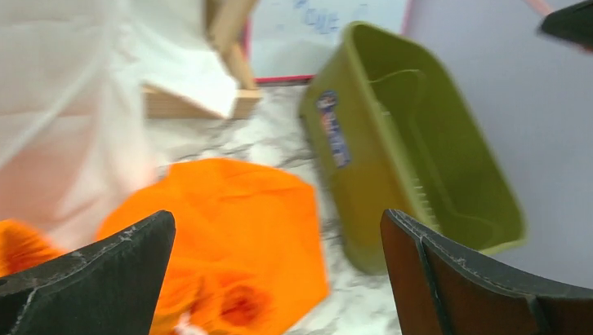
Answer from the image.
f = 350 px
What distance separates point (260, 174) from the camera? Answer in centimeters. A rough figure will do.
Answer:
Maybe 48 cm.
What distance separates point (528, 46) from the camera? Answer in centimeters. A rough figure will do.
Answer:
Maybe 64 cm.
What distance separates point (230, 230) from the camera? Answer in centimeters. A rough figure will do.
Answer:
Maybe 43 cm.
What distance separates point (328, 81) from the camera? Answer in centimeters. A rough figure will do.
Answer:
Maybe 54 cm.
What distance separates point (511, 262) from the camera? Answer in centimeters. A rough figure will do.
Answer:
Maybe 70 cm.
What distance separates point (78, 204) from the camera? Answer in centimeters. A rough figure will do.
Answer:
Maybe 35 cm.
